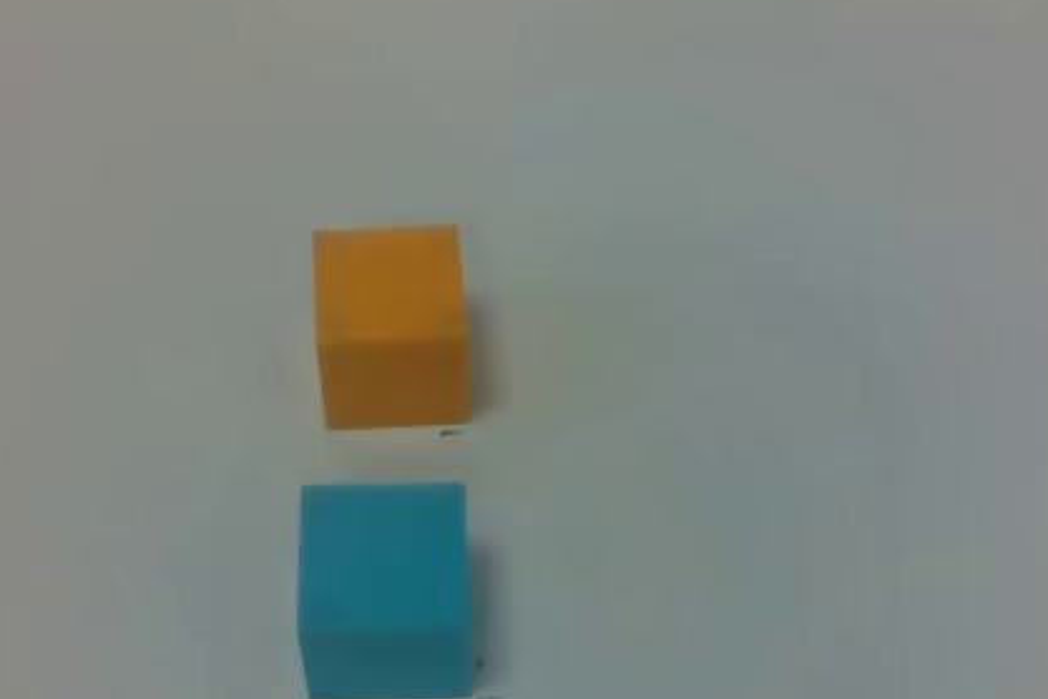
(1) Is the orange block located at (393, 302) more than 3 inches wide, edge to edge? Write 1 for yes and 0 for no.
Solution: 0
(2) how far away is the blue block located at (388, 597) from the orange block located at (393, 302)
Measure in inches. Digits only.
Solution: 3.7
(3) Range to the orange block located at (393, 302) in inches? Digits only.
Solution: 16.2
